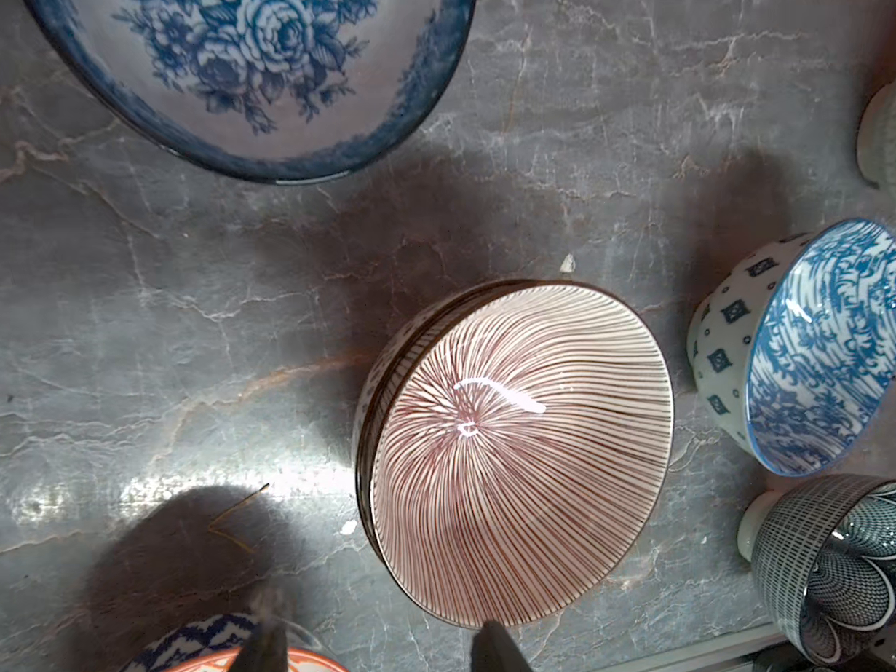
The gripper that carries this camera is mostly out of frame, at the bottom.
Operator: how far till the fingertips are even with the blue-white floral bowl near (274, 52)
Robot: Projected onto the approach axis, the distance from the fingertips to the blue-white floral bowl near (274, 52) comes to 13.2cm.
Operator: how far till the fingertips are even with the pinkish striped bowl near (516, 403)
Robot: Projected onto the approach axis, the distance from the fingertips to the pinkish striped bowl near (516, 403) comes to 11.7cm.
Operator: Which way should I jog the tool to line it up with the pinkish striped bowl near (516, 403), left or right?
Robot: The side of the gripper that the pinkish striped bowl near (516, 403) is on is the right.
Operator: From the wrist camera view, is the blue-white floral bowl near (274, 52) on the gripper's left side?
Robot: yep
